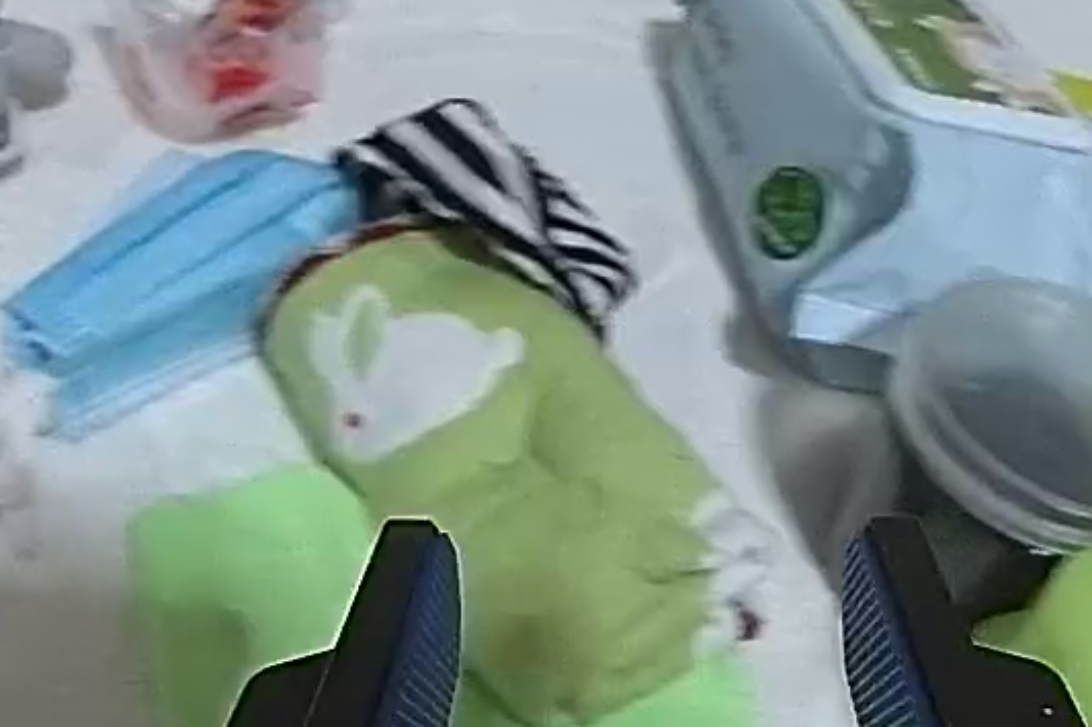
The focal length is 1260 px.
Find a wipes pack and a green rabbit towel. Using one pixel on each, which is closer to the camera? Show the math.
Wipes pack: pixel (877, 152), depth ≈ 29.2 cm
Green rabbit towel: pixel (435, 383), depth ≈ 24.1 cm
Comparison: 24.1 < 29.2
Closer to the camera: green rabbit towel
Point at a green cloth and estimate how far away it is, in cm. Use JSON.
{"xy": [240, 576], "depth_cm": 22.2}
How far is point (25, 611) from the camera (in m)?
0.205
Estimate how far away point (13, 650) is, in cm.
19.8
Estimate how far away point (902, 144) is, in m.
0.285
